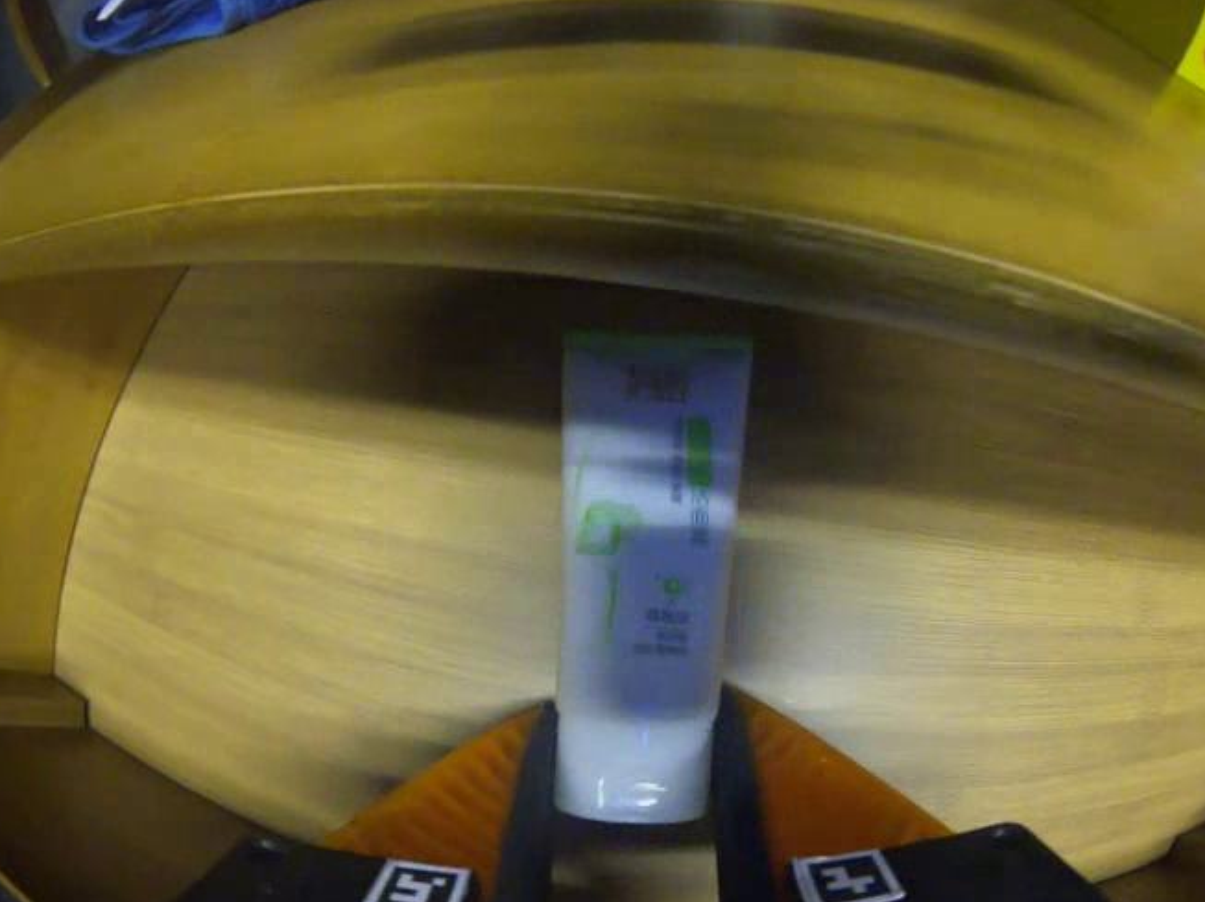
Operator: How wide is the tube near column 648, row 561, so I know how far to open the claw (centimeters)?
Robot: 3.6 centimeters, roughly.
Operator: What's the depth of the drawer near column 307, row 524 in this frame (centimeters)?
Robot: That's 15.9 centimeters.
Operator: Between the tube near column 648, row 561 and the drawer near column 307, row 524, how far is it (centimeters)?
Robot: My estimate is 10.3 centimeters.
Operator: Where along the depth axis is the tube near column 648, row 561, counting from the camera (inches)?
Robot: Around 5.1 inches.
